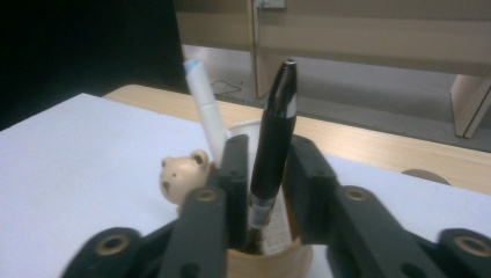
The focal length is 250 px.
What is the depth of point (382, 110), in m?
1.60
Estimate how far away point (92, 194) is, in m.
0.26
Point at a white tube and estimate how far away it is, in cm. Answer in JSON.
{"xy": [197, 77], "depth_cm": 13.9}
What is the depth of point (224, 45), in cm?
164.8
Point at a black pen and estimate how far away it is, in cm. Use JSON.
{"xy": [278, 118], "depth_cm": 8.2}
